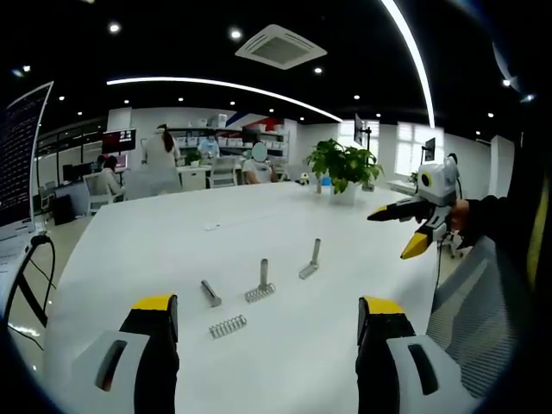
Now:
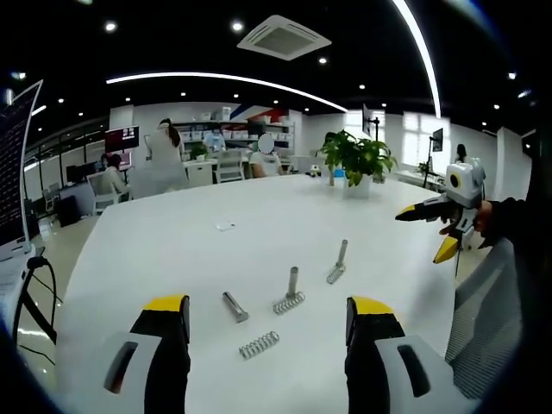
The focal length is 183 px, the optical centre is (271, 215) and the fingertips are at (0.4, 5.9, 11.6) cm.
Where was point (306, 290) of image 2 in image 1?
[277, 282]
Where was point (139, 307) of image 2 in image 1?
[128, 301]
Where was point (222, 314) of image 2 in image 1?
[198, 299]
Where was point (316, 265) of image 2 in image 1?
[291, 262]
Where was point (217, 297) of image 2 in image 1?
[196, 285]
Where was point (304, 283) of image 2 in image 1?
[276, 276]
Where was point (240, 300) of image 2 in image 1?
[216, 288]
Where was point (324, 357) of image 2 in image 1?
[289, 342]
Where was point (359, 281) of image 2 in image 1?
[331, 278]
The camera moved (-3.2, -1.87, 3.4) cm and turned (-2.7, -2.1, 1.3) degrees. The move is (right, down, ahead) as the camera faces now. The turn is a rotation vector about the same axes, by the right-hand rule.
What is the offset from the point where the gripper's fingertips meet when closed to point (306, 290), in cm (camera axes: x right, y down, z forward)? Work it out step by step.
Match in image 1: (277, 282)
Lens distortion: too large to triangulate
Depth by eye ≈ 28.6 cm
Right of the camera ≈ 5.9 cm
Down from the camera ≈ 12.7 cm
Offset = (right, down, depth) − fingertips = (5.9, 12.7, 28.6) − (0.4, 5.9, 11.6) = (5.5, 6.8, 17.0) cm
Is that point where the fingertips would close? no
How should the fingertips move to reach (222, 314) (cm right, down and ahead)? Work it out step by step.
Match in image 1: (198, 299)
Lens distortion: significant, but it mostly cancels in the depth
Corrected for the turn = (198, 299) rotated by (2.7, 2.1, -1.3) degrees = (209, 289)
Parallax in y = 289 − 314 = -25 px
Pixels from centre = 289 − 215 = 74 px
Depth = (focal length × move down − pixels from centre × move ahead) / parallax = (183 × (-1.87) − 74 × 3.4) / (-25) = (-342.21 − 251.6) / (-25) = -593.81 / (-25) = 23.8 cm
Right of the camera ≈ -7.4 cm
Down from the camera ≈ 14.9 cm
Offset = (right, down, depth) − fingertips = (-7.4, 14.9, 23.8) − (0.4, 5.9, 11.6) = (-7.8, 9.0, 12.2) cm
Is that point where the fingertips would close? no
